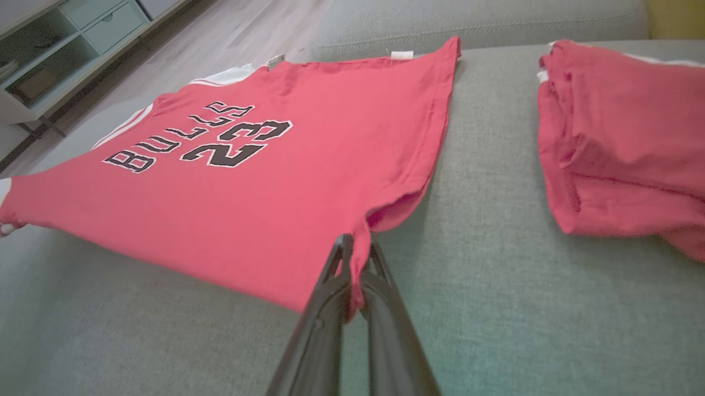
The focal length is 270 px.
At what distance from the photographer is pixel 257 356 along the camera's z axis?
15.6cm

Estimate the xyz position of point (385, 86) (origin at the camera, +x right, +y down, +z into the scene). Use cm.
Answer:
(3.3, -11.2, 28.4)

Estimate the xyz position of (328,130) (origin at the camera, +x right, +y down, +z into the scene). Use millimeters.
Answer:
(-22, -60, 250)

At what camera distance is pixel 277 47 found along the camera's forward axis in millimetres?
1450

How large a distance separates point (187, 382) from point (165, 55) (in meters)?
2.349

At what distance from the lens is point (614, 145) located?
0.139 meters

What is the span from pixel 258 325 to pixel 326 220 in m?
0.080

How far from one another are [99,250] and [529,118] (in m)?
0.400

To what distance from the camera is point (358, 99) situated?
27.9 centimetres

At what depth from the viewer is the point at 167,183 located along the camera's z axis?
0.226 metres

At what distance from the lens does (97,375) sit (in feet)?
0.582

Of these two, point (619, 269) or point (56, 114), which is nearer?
point (619, 269)

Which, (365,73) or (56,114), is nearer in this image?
(365,73)

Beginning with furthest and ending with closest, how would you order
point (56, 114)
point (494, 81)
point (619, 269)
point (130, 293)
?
point (56, 114) > point (494, 81) > point (130, 293) > point (619, 269)

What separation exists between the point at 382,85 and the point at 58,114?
2.447 m

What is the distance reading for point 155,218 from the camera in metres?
0.193

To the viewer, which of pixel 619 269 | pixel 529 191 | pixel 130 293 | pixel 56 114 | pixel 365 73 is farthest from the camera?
pixel 56 114

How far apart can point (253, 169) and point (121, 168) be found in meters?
0.138

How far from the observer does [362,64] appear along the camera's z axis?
33.2 centimetres

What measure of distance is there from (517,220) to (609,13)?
1.414 feet

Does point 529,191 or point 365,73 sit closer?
point 529,191

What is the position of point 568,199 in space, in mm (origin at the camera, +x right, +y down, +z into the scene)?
(125, 1, 154)

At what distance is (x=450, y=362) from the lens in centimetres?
13.2
